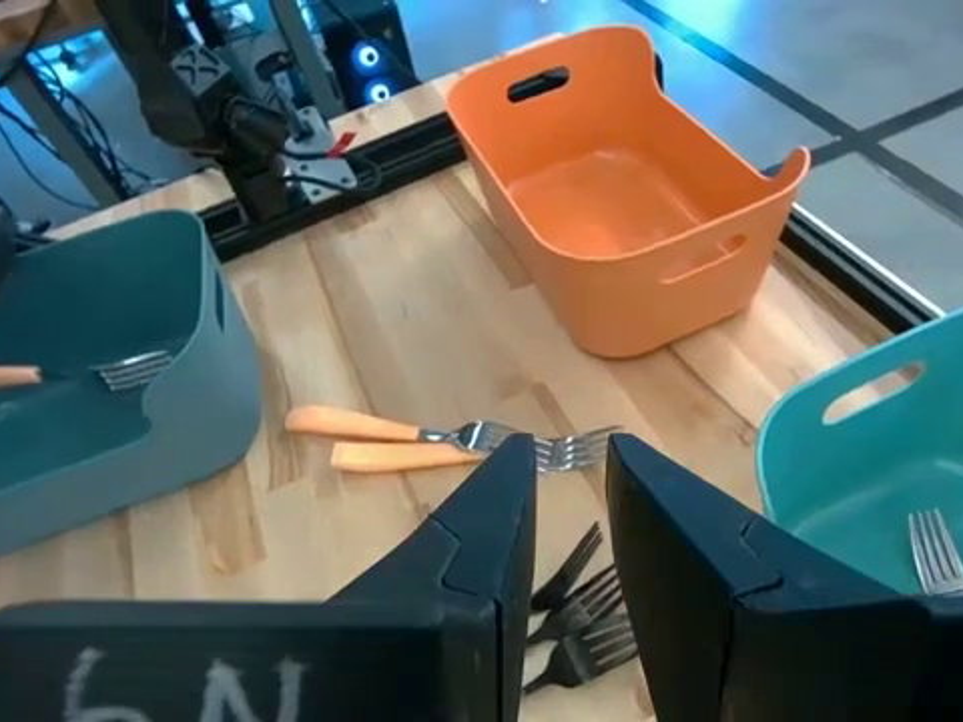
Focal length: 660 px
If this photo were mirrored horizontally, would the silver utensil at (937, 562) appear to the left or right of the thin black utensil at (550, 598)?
Left
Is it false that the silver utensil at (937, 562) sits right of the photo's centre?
No
